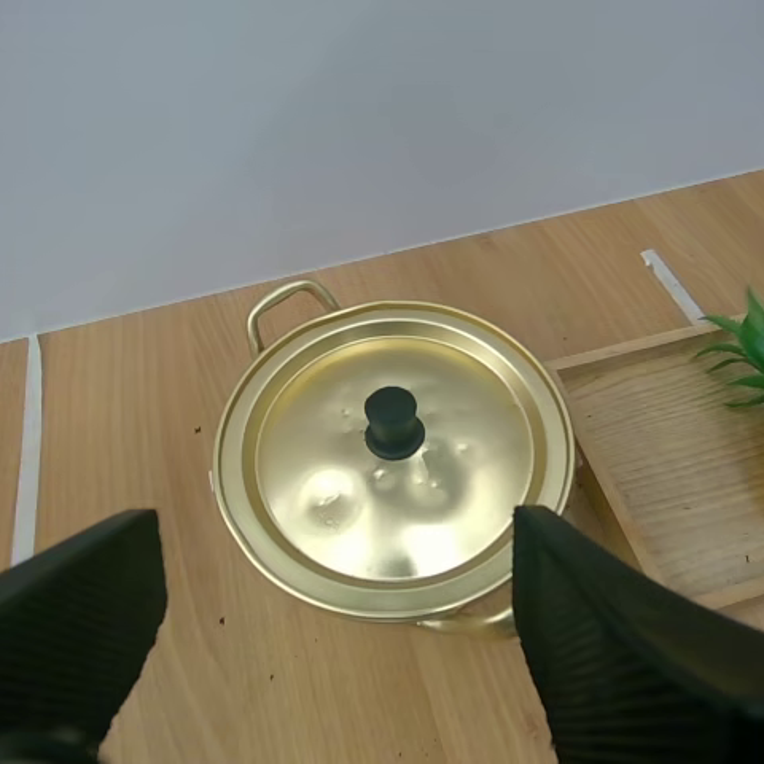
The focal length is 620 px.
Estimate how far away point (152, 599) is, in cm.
10.9
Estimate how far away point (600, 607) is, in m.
0.075
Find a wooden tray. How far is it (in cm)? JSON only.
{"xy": [678, 479], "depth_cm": 34.9}
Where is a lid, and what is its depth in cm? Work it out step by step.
Location: (440, 432)
Edges: (221, 417), (565, 503)
Size in the image = √((565 − 221)² + (503 − 417)²) = 355 px
Actual size ≈ 16.8 cm
Distance = focal length × actual size / size in the image = 620 × 16.8 / 355 = 29.3 cm
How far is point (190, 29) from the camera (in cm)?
31.8
